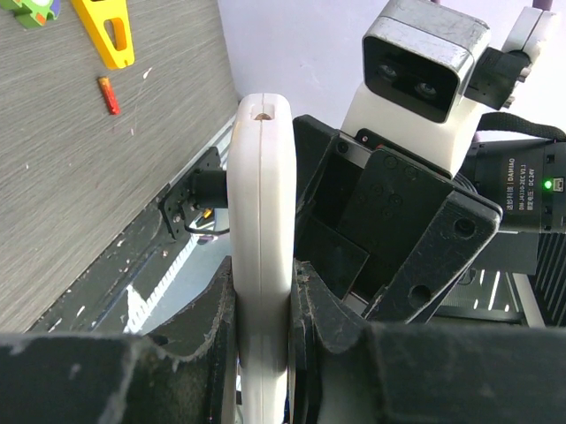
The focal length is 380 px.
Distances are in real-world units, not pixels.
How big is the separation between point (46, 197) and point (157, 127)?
20.9 centimetres

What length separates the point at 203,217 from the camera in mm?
663

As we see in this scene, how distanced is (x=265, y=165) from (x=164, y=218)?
0.50m

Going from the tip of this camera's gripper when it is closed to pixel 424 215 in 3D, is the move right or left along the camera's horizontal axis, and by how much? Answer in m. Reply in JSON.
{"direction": "right", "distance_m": 0.069}

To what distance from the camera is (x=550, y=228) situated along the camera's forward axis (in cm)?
21.2

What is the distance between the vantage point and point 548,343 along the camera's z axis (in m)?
0.03

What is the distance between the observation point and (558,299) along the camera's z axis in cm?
403.6

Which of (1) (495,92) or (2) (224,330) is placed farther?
(1) (495,92)

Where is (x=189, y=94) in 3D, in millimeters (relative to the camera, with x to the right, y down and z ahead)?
(-153, -192, 622)

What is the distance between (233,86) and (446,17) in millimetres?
699

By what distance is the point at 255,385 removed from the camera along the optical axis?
122 mm

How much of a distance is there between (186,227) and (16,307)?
286 millimetres

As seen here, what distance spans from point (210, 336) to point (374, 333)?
43mm

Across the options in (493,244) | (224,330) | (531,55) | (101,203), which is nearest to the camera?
(224,330)

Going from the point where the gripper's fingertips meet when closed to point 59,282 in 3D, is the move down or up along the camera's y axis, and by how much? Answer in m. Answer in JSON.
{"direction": "down", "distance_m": 0.053}

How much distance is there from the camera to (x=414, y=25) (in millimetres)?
143

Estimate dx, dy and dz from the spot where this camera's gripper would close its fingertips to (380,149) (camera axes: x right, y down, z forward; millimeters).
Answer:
(50, -47, 26)

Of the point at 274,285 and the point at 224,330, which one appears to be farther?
the point at 274,285

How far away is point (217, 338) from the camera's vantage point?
7.0 cm

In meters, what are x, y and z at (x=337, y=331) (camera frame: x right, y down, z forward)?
(0.011, 0.024, 0.075)

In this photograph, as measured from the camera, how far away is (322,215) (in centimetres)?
20.0

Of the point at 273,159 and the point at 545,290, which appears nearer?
the point at 273,159

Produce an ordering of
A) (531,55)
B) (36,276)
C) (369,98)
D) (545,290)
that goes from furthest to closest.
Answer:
(545,290) > (36,276) > (369,98) > (531,55)

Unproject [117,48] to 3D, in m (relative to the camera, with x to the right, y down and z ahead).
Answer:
(-0.197, -0.195, 0.447)

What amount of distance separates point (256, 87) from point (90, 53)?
1.474 ft

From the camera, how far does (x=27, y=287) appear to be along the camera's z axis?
1.147 feet

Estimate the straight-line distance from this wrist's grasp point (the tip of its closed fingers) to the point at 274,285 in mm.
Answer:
46
